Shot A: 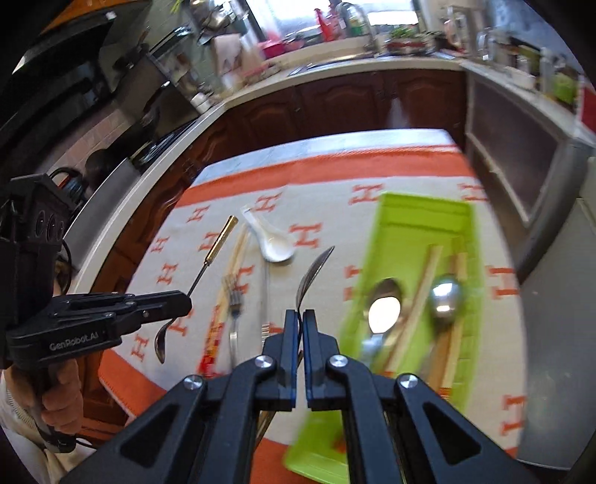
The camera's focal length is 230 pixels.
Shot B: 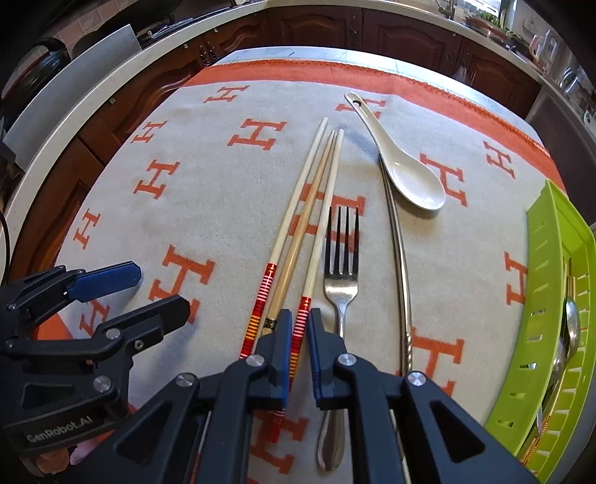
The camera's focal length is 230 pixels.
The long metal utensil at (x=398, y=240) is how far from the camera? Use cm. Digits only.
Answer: 13.9
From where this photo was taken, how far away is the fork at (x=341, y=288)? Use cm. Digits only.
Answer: 13.3
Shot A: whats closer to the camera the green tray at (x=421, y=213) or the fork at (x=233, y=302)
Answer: green tray
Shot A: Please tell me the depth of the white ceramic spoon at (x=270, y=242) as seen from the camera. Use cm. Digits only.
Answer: 32.3
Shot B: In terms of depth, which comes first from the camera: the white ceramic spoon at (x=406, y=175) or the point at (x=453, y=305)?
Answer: point at (x=453, y=305)
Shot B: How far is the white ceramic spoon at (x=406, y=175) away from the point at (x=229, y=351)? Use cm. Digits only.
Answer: 17.6
